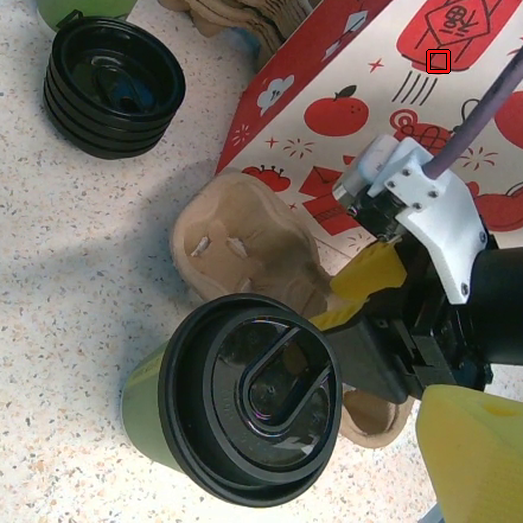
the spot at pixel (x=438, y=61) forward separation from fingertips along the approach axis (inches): 7.9
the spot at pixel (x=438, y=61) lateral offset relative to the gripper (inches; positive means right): 4.9
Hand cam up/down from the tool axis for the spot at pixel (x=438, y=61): up
